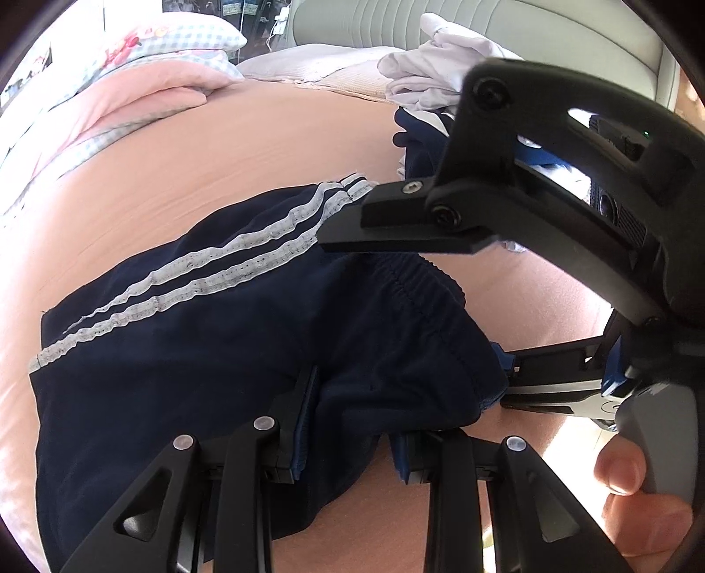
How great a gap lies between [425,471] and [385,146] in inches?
10.67

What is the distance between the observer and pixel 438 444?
0.067 metres

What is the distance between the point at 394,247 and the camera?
6.9 centimetres

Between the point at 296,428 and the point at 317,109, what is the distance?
0.393m

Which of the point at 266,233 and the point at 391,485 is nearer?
the point at 391,485

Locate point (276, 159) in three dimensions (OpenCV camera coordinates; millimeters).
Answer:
(-67, -129, 218)

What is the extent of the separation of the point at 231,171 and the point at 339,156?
98 mm

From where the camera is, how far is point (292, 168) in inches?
8.18

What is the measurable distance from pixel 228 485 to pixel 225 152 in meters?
0.289

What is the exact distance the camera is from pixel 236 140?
0.822 ft

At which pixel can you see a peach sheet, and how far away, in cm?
(212, 158), 22.5 cm

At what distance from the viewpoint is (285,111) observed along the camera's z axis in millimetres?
313

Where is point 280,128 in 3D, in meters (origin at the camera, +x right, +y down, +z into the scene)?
(-0.083, -0.204, 0.267)

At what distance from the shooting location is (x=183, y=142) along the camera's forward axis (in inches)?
10.38

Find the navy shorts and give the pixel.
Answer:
(212, 352)

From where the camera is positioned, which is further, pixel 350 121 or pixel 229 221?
pixel 350 121

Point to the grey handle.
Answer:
(665,441)

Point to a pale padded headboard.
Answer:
(396, 21)

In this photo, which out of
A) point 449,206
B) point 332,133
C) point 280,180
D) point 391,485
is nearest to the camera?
point 449,206

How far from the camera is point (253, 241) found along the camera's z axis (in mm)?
134

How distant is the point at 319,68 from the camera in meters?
0.441
